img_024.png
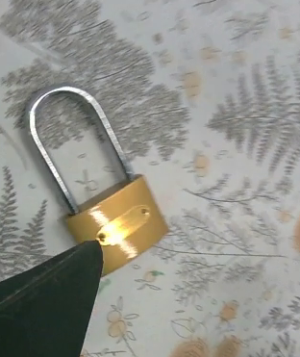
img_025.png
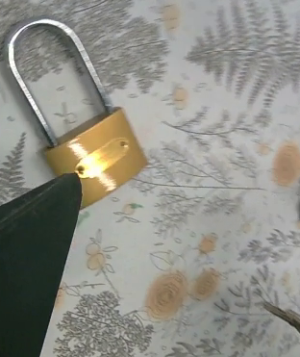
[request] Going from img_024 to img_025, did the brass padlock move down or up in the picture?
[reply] Up
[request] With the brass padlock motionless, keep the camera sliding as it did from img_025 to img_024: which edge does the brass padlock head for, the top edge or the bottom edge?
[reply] The bottom edge
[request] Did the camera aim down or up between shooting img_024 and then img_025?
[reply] Down
